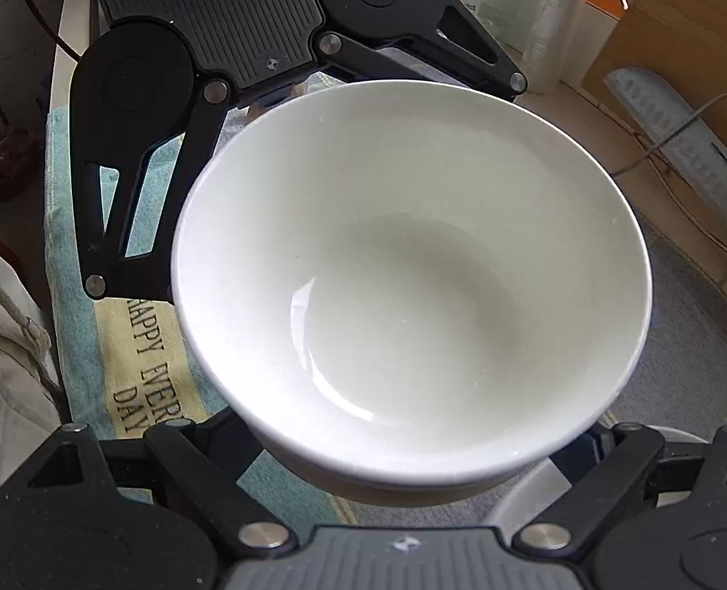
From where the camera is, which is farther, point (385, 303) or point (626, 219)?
point (385, 303)

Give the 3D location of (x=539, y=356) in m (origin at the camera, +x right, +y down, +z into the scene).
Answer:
(0.045, 0.016, 0.118)

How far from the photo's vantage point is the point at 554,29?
1.337 ft

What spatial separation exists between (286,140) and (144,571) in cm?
10.6

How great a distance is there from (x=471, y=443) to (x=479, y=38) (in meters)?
0.13

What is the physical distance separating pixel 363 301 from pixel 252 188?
0.05 meters

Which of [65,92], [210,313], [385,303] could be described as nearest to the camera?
[210,313]

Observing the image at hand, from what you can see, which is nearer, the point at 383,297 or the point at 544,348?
the point at 544,348

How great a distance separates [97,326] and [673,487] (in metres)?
0.30

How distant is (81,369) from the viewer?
0.25m

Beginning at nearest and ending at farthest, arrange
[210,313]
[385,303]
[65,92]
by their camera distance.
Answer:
[210,313] < [385,303] < [65,92]

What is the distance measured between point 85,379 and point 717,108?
0.48 meters

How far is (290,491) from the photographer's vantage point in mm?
220

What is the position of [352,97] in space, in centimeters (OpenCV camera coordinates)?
(-0.4, -5.5, 12.7)

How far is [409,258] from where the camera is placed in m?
0.15

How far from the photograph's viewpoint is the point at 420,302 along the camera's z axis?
14.0 centimetres

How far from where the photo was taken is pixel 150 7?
11.7 cm

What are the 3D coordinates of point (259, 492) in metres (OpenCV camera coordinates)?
(-0.052, 0.097, 0.218)

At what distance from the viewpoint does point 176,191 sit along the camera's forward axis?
0.445ft

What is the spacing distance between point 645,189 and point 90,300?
1.500 feet

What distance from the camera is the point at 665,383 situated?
263 mm

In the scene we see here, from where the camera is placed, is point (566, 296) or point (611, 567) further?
point (566, 296)

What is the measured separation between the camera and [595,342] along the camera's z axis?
0.327 ft
